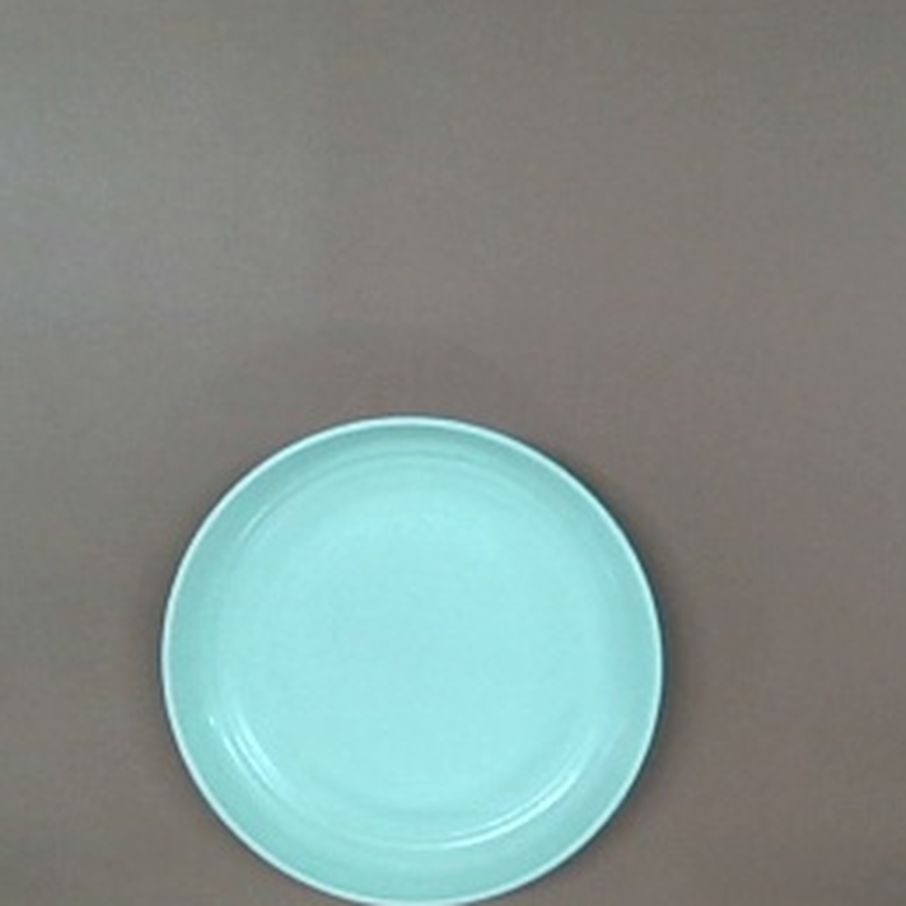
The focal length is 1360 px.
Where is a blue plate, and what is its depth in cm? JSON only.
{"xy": [411, 659], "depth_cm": 55.7}
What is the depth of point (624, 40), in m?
0.526
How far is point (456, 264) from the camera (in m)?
0.540
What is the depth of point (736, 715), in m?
0.561
